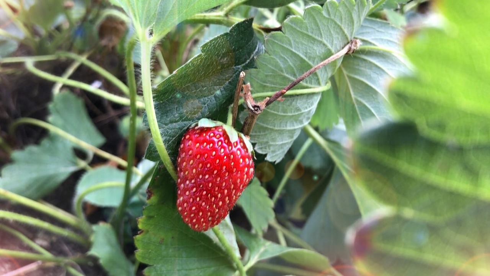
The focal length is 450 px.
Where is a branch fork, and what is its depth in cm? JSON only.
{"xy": [278, 94], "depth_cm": 12.7}
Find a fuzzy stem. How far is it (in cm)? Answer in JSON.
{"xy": [130, 138], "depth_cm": 17.0}
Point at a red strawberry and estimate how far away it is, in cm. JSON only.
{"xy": [211, 173], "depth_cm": 12.5}
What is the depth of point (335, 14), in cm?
13.6
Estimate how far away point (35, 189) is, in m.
0.23
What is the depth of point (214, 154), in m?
0.12
